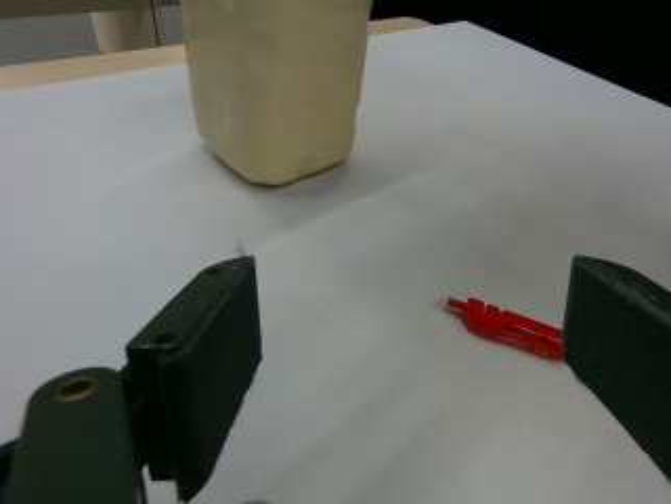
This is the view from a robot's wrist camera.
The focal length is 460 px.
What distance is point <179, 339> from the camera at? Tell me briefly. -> Maybe 0.068 m.
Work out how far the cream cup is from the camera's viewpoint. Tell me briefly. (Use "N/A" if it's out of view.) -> 0.232 m from the camera.
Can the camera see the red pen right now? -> yes
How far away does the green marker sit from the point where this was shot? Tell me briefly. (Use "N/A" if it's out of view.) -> N/A
